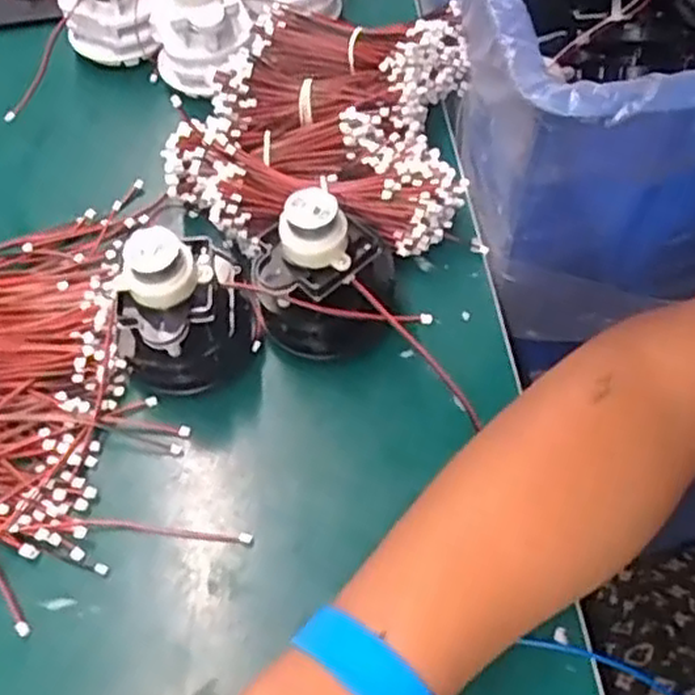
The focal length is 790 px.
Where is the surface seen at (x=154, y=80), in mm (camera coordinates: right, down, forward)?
(-130, -179, 519)

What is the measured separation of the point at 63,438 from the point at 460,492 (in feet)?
0.624

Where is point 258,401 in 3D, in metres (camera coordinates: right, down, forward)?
(-0.044, 0.027, 0.395)

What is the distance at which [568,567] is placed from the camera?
0.322m

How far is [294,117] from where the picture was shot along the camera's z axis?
1.509 feet

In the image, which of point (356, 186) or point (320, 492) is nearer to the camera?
point (320, 492)

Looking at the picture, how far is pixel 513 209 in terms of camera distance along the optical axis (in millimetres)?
393

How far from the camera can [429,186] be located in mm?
412

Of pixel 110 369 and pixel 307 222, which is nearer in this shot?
pixel 307 222

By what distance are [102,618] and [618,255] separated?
30.6 centimetres

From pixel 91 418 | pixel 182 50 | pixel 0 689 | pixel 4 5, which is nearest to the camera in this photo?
pixel 0 689

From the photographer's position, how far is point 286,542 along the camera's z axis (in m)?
0.361

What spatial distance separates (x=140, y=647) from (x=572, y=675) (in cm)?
17.9

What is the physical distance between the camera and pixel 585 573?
32.3cm

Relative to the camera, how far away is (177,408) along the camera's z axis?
39.3 centimetres

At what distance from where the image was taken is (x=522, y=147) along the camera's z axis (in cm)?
35.0

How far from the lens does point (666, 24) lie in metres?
0.538

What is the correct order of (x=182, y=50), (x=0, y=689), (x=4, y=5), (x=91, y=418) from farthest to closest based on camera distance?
(x=4, y=5), (x=182, y=50), (x=91, y=418), (x=0, y=689)

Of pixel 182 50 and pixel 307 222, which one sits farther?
pixel 182 50

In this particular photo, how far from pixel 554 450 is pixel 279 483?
128 mm

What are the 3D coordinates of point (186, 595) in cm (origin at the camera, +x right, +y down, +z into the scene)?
(-6.9, 10.7, 35.0)

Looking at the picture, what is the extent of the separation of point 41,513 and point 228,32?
302 mm

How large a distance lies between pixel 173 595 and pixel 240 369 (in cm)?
11.1
